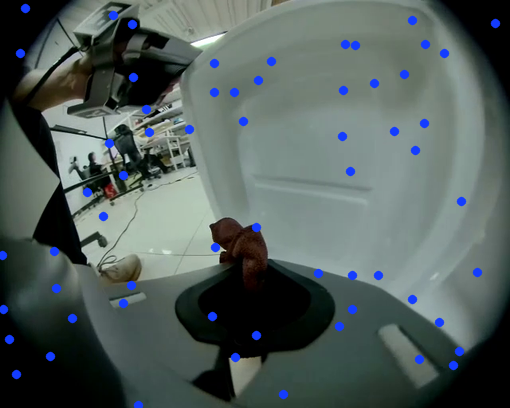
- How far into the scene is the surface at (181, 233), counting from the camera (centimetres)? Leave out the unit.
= 42.9
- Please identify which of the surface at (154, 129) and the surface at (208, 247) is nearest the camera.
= surface at (208, 247)
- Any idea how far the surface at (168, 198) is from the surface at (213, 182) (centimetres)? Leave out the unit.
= 90.1
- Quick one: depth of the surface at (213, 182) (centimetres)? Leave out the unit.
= 19.4
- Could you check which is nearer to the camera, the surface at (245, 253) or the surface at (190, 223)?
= surface at (245, 253)
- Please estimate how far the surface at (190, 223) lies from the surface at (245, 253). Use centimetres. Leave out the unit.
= 49.5
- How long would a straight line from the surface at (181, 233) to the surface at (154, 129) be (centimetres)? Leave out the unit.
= 332.0
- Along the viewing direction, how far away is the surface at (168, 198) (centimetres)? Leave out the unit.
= 83.6
